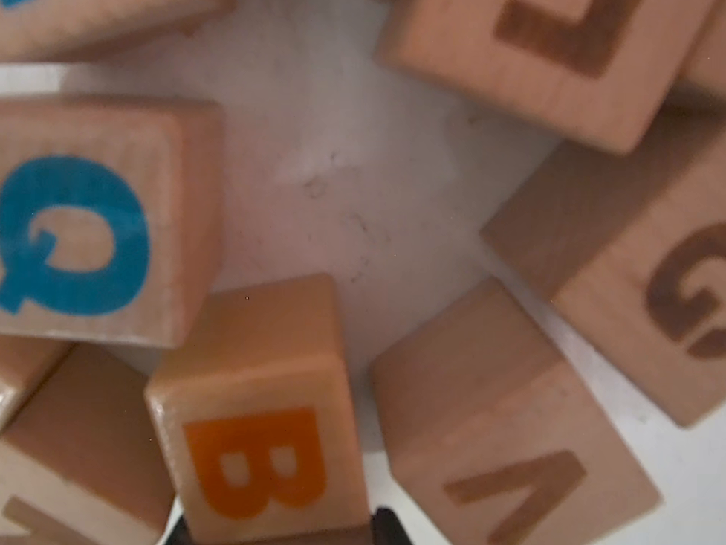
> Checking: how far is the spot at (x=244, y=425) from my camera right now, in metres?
about 0.074 metres
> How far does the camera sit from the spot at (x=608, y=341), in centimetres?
about 7.4 centimetres
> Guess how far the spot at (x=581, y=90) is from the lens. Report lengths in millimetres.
about 60 millimetres
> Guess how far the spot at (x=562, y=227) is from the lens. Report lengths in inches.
about 3.1 inches
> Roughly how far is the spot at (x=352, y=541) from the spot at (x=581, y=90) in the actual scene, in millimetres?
about 70 millimetres
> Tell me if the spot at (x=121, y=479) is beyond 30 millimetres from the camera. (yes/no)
yes
